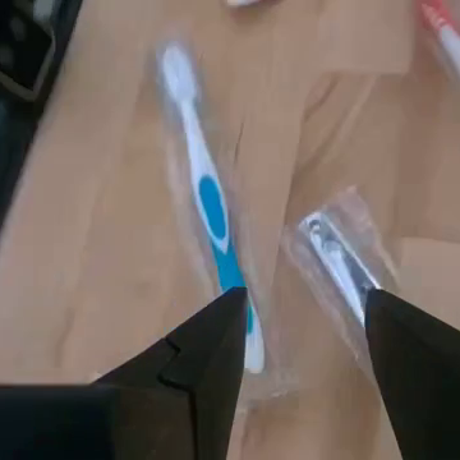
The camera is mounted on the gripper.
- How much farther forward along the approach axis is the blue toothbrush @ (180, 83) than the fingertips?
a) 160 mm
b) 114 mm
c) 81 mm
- b
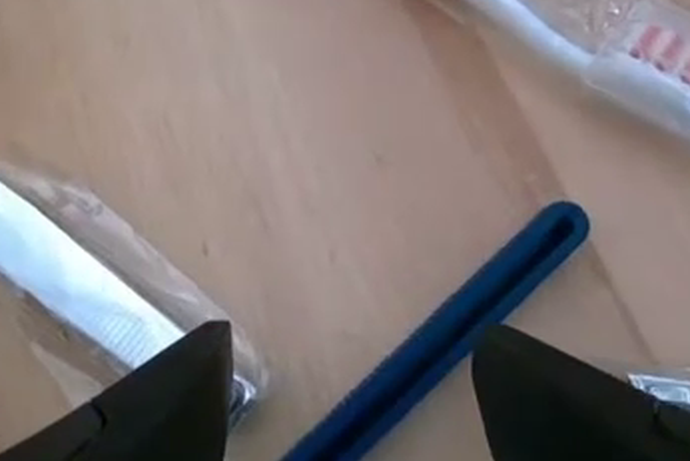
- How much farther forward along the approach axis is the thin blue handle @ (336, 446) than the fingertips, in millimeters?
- 8 mm
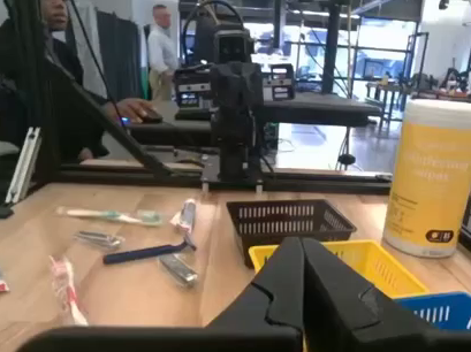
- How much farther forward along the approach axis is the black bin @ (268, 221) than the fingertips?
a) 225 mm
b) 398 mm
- b
